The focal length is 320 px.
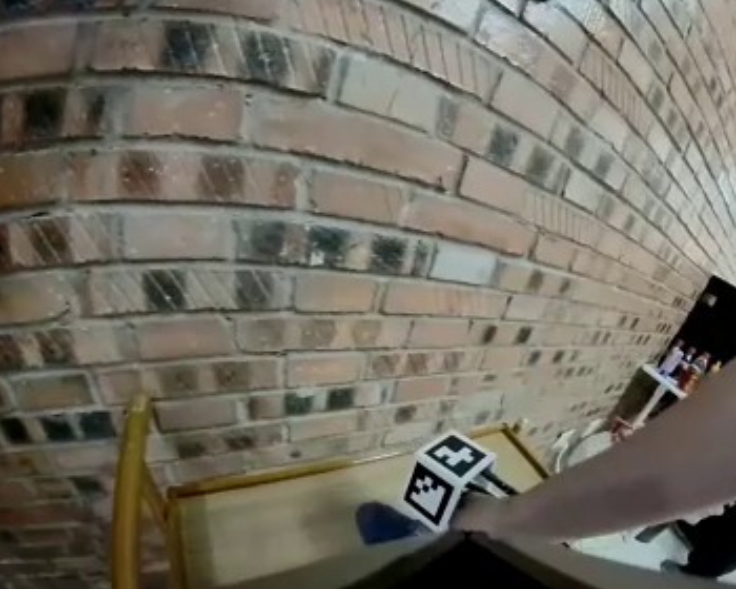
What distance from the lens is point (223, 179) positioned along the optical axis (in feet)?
1.076

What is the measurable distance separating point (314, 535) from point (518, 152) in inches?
23.49

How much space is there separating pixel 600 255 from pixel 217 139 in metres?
0.673

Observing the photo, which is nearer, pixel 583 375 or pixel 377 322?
pixel 377 322

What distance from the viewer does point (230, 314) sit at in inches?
15.17

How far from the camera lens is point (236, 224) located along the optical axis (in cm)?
34.9

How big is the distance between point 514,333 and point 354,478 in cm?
40.7

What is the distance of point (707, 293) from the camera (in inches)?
34.23

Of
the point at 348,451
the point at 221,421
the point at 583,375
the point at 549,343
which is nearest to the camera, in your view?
the point at 221,421

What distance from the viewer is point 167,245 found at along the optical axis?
33.2 centimetres

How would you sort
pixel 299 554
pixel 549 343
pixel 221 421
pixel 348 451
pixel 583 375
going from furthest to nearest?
pixel 583 375 > pixel 549 343 > pixel 348 451 > pixel 221 421 > pixel 299 554

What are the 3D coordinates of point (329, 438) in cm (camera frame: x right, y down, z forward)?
(-7.7, 24.8, 52.9)

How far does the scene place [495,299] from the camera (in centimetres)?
52.1

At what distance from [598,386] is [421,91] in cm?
104.5

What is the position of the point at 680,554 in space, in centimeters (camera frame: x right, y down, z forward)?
(151.2, 122.3, 71.7)

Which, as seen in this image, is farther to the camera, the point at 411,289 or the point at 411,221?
the point at 411,289

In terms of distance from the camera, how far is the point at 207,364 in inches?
15.70

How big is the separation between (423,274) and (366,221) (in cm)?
11.4

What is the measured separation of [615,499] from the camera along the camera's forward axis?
148 mm

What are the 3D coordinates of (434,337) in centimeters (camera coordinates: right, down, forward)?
(10.7, 6.9, 51.3)

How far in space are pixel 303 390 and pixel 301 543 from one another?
0.218 meters

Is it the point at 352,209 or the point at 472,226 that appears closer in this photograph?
the point at 352,209

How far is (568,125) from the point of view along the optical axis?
41.0 centimetres
